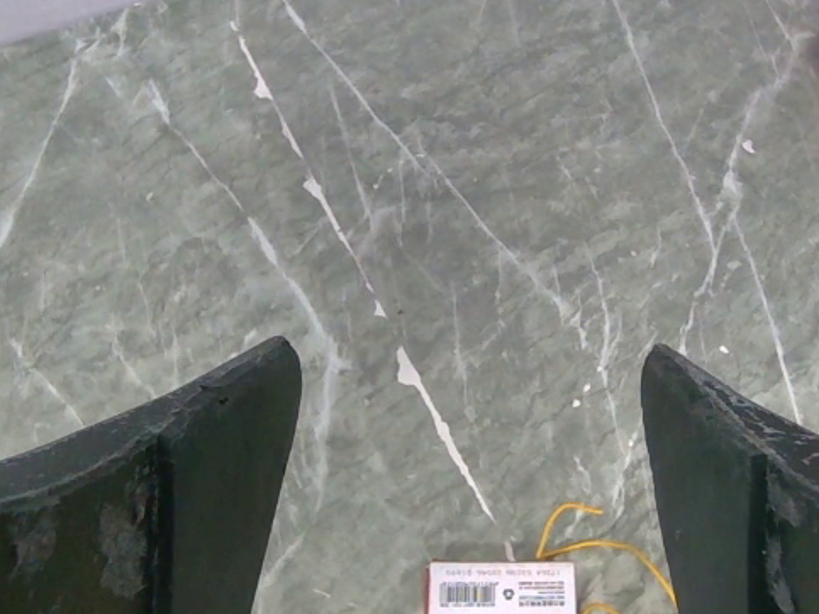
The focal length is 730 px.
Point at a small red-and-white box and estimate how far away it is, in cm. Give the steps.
Position in the image: (497, 604)
Edges: (426, 606), (575, 606)
Apparent size = 575 − 426 = 149 px
Actual size ≈ 6.9 cm
Distance = focal length × actual size / apparent size = 730 × 6.9 / 149 = 33.8 cm
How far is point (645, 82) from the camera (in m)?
0.483
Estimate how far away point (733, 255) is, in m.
0.443
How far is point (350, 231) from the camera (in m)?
0.415
